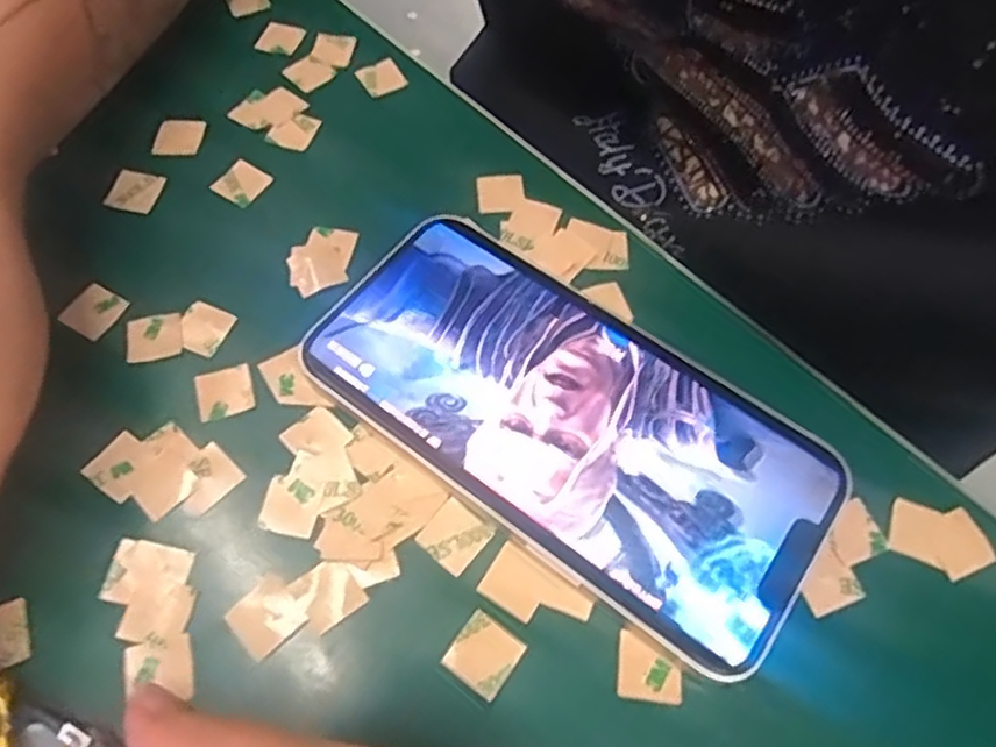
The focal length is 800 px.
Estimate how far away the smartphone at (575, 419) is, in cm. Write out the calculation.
Edge pixels: (361, 279), (798, 594)
Actual span across the view ≈ 15.1 cm
Apparent span = √((798 - 361)² + (594 - 279)²) = 539 px
Distance = focal length × actual span / apparent span = 800 × 15.1 / 539 = 22.4 cm
